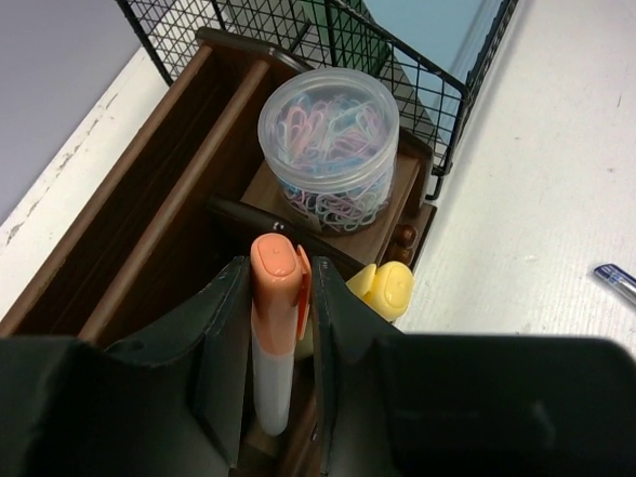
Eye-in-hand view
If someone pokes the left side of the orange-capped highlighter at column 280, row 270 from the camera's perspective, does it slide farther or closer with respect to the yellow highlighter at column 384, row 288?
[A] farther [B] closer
[B] closer
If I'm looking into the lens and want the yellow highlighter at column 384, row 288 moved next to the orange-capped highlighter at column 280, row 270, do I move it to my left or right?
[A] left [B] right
[B] right
